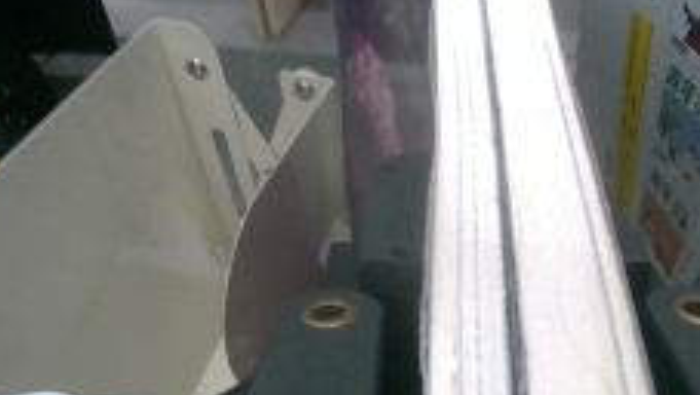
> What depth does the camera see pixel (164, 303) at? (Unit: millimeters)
roughly 310 mm
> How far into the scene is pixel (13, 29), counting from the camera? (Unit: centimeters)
roughly 142.2 cm
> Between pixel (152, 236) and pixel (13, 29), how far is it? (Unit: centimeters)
roughly 132.9 cm
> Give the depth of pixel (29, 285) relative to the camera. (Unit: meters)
roughly 0.231 m
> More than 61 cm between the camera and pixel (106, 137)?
no
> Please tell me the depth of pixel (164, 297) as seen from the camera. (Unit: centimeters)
roughly 30.9 cm
